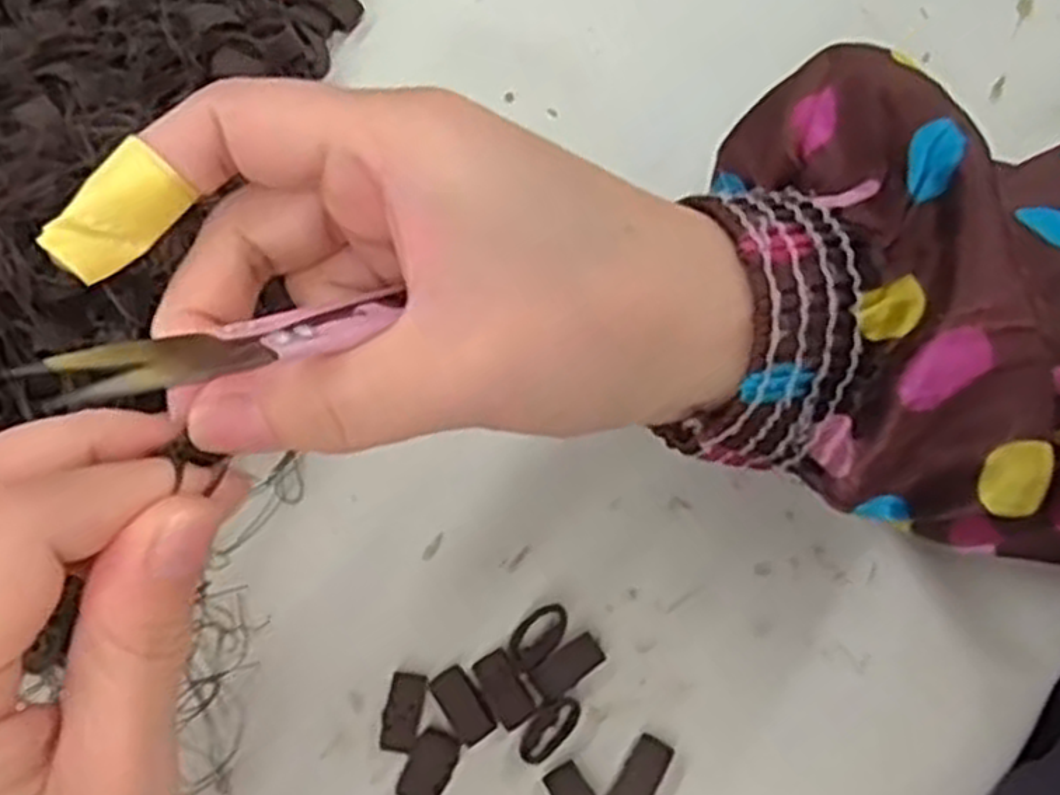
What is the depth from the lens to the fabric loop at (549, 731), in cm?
27.6
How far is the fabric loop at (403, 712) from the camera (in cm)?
27.7
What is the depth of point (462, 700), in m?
0.275
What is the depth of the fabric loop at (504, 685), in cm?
27.6
